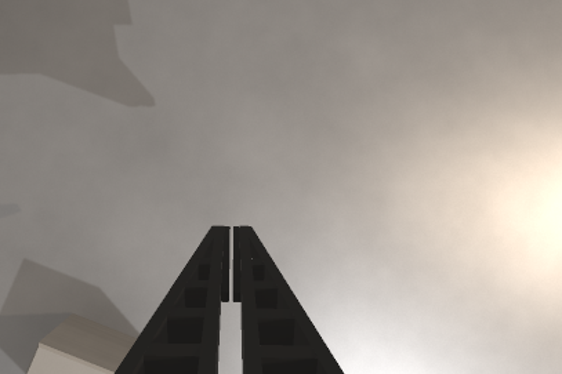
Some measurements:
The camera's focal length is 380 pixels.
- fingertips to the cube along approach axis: 1cm
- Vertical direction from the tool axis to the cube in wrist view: Down
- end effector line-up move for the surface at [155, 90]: Left 5cm; up 4cm
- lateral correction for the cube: Left
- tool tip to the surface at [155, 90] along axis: 11cm
